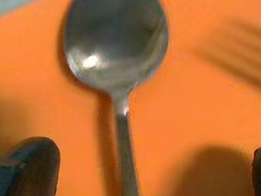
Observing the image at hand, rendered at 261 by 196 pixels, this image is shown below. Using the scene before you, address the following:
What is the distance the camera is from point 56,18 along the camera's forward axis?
0.147 metres

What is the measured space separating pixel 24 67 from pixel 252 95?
0.084 m

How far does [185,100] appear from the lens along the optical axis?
119 millimetres

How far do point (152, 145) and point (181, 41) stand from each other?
0.043 meters

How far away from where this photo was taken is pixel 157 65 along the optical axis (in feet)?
0.407

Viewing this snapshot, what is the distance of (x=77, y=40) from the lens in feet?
0.441

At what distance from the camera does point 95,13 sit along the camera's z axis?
137 mm

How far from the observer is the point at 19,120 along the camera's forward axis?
0.123 meters

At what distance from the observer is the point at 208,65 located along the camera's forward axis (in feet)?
0.411

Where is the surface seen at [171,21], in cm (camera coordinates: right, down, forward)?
(1.5, -2.8, 13.6)

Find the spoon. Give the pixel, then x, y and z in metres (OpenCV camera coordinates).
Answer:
(120, 82), at (-0.004, -0.005, 0.122)

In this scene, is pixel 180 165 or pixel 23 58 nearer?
pixel 180 165

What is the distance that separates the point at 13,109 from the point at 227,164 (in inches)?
2.99

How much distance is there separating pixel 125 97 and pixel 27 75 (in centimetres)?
4.1

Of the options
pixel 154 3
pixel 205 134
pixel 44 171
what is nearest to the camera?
pixel 44 171

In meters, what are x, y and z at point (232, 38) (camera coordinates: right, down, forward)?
(0.037, -0.021, 0.130)

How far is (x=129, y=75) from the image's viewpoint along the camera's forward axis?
12.3 cm

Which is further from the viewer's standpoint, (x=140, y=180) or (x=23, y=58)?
(x=23, y=58)
